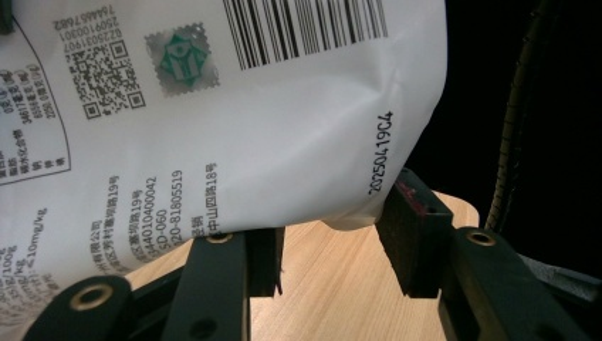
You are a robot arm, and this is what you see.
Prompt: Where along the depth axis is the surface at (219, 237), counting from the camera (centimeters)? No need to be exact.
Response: It's roughly 7 cm from the lens.

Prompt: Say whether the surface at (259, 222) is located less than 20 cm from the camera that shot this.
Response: yes

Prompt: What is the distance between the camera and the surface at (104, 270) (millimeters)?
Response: About 71 mm from the camera.

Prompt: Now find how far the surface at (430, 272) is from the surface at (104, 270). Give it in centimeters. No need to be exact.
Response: Roughly 8 cm.

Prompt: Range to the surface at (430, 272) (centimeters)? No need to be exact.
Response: Approximately 7 cm.

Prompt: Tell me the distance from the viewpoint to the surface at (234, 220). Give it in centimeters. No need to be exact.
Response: Close to 7 cm.

